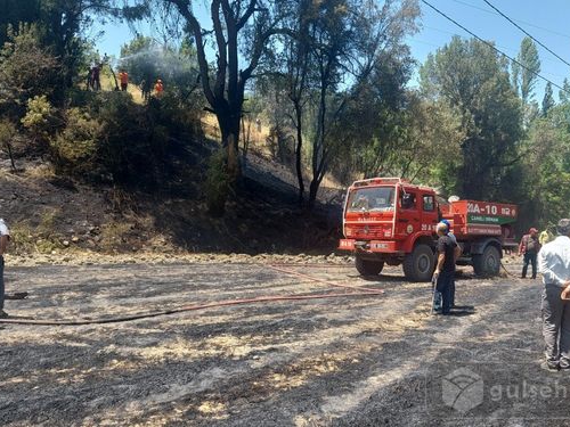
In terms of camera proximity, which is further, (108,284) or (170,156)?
(170,156)

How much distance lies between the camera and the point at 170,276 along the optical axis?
1387 centimetres

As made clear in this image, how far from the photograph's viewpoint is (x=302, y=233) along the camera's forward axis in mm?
25320

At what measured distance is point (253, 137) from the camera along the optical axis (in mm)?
38624

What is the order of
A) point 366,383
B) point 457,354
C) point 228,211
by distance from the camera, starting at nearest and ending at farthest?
1. point 366,383
2. point 457,354
3. point 228,211

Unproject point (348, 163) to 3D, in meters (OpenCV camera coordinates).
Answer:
(3.24, -2.57, 27.93)

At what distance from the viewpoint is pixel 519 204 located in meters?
39.7

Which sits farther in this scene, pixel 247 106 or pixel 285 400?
pixel 247 106

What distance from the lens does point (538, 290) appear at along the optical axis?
13555 mm

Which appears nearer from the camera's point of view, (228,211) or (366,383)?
(366,383)

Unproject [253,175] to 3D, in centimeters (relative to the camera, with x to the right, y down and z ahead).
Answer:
(-174, -209, 3038)

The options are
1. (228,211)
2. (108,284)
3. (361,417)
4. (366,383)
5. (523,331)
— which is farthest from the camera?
(228,211)

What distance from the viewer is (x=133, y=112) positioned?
916 inches

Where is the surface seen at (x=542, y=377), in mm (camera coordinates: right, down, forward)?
(2828, 1806, 5985)

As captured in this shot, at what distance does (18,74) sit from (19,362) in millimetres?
18283

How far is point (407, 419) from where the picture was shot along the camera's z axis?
479cm

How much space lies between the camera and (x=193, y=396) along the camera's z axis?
207 inches

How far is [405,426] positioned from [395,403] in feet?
1.71

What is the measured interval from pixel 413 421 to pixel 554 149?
39.2m

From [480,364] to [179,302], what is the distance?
5783mm

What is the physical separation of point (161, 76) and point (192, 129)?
4.11 meters

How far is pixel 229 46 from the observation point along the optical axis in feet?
79.5

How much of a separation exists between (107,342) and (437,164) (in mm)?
29316
